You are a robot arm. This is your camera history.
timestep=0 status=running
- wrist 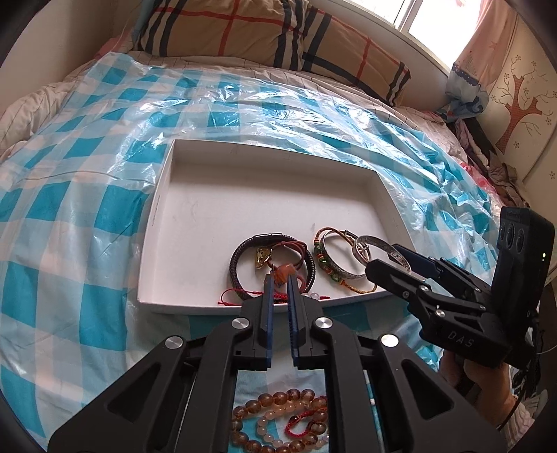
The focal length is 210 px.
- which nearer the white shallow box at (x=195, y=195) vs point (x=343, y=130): the white shallow box at (x=195, y=195)
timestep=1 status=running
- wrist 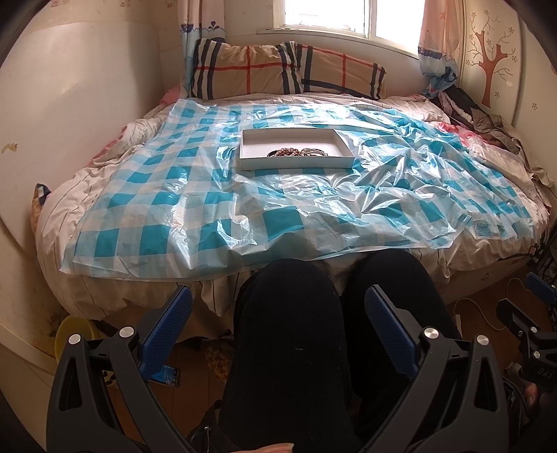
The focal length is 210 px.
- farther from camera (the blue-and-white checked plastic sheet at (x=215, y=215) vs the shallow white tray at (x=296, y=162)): the shallow white tray
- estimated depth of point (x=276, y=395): 0.150 m
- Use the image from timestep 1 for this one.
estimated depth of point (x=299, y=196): 0.419 m
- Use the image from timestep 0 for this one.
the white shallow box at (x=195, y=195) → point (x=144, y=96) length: 0.339 m
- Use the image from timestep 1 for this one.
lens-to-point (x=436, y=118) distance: 0.905 m
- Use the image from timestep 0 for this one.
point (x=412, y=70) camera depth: 0.739 m
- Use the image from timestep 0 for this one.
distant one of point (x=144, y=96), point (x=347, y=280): point (x=144, y=96)
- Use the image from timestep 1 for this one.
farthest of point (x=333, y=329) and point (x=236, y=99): point (x=236, y=99)
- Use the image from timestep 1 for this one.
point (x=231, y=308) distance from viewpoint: 0.337 m
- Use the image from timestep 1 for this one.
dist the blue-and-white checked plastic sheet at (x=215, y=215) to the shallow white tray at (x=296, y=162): 0.251 m
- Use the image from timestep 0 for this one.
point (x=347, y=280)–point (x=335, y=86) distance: 0.724 m
